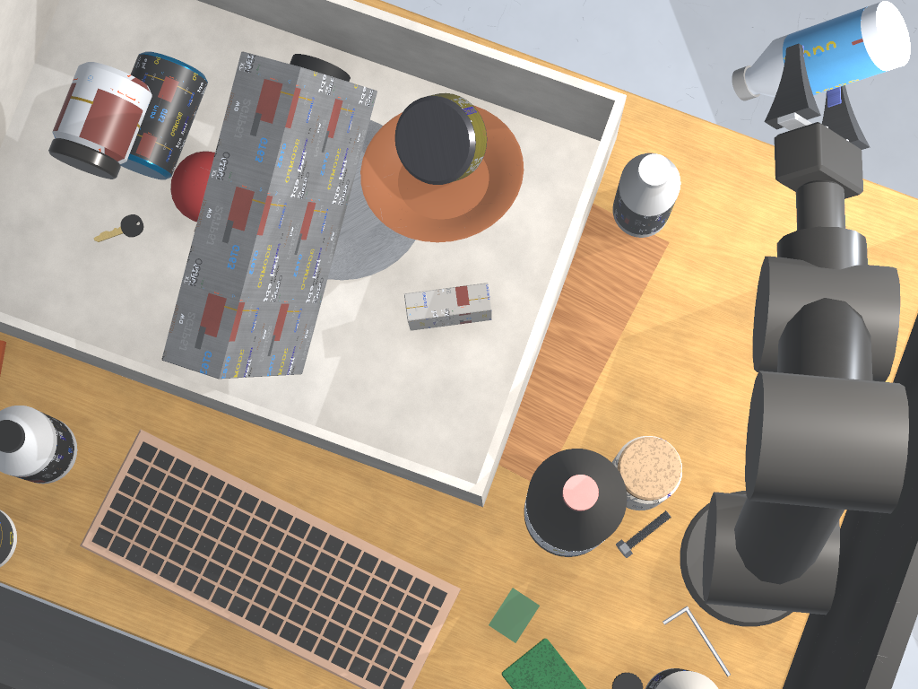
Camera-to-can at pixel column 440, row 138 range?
1.89 metres.

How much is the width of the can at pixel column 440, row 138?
0.09 metres.

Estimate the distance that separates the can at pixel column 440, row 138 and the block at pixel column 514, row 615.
0.47 metres.

